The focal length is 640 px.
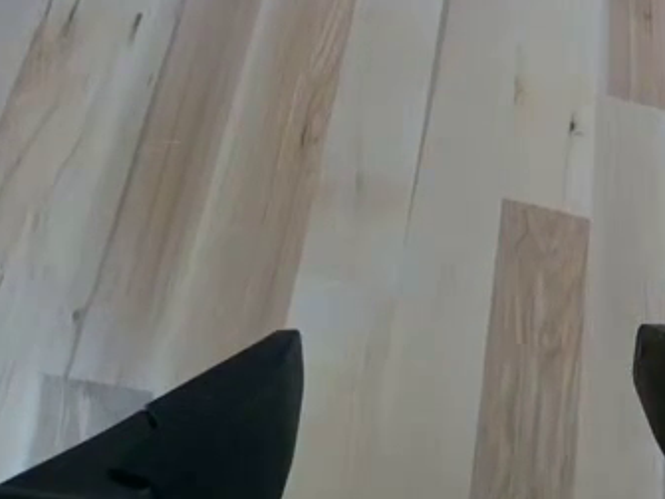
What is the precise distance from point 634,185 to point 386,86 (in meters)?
0.138

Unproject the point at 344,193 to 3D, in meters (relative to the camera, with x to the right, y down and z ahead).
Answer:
(0.006, -0.025, 0.295)

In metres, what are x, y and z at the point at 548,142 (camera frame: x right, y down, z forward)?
(0.111, -0.055, 0.318)

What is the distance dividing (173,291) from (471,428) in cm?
13.7

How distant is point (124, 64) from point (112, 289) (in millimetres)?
102

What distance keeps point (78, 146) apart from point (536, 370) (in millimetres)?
221

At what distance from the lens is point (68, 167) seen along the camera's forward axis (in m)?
0.280

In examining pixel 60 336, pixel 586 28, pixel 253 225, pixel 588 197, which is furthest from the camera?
pixel 586 28

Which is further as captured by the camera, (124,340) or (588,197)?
(588,197)

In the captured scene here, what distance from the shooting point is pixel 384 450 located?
264 millimetres

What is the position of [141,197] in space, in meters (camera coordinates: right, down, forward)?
(-0.079, -0.022, 0.281)

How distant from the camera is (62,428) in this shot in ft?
0.824

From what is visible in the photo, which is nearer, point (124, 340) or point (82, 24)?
point (124, 340)

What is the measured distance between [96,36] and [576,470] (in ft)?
0.942

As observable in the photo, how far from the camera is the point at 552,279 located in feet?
0.973

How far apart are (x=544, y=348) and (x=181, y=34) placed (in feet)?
0.726

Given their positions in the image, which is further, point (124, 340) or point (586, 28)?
point (586, 28)

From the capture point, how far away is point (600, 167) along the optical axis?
0.318m

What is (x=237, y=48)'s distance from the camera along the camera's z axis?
0.308 meters

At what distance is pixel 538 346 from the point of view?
0.286m

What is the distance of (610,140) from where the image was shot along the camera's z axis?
12.75 inches

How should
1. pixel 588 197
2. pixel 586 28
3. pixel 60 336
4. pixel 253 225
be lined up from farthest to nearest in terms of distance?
pixel 586 28 > pixel 588 197 > pixel 253 225 > pixel 60 336

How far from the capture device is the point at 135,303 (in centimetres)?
26.8
